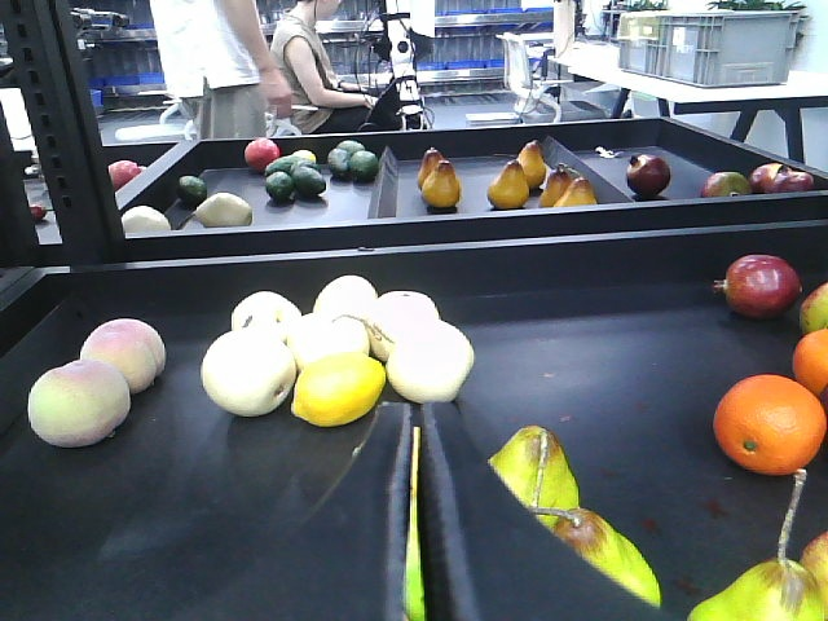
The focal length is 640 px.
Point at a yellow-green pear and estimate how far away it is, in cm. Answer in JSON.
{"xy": [533, 466], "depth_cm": 42.7}
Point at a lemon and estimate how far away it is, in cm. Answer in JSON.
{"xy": [338, 388], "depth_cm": 57.8}
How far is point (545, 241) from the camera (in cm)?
84.2
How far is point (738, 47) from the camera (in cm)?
209.4
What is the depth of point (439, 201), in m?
1.208
